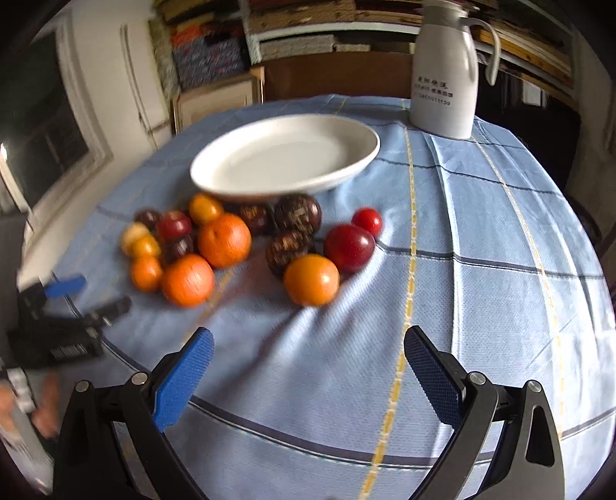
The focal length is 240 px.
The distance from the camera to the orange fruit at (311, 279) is 15.4 cm.
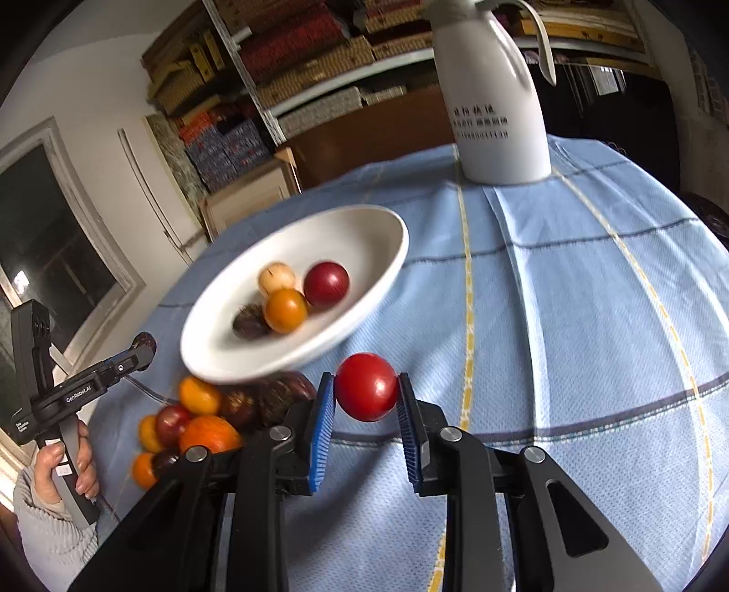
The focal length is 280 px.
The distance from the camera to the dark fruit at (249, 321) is 23.4 cm.
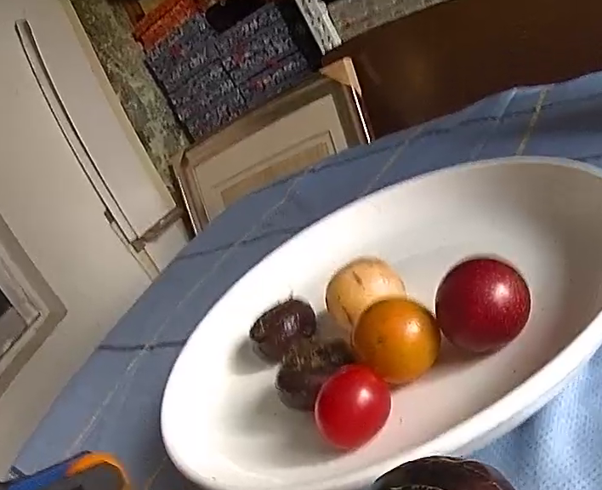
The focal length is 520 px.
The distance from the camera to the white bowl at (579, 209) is 24.5 cm.
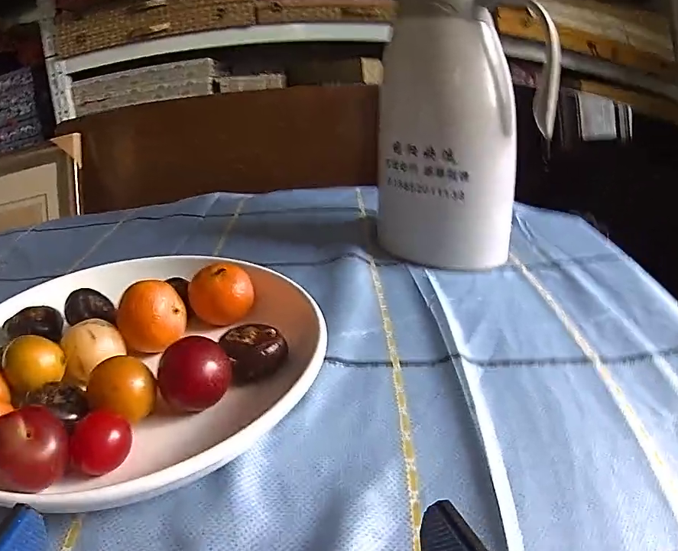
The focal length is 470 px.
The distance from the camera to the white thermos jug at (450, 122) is 39.5 cm.
